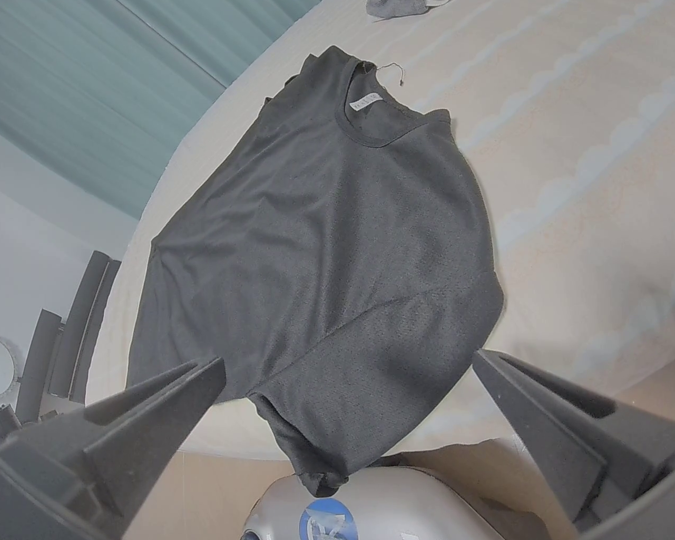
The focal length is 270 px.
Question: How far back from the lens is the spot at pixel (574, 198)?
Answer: 11.1 cm

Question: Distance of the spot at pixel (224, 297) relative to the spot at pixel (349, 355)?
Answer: 18.2 cm

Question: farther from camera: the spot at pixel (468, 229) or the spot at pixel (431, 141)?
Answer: The spot at pixel (431, 141)

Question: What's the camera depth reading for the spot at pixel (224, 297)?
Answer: 28.9 cm

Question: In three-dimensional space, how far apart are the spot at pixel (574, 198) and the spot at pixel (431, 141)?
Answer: 10.4 cm

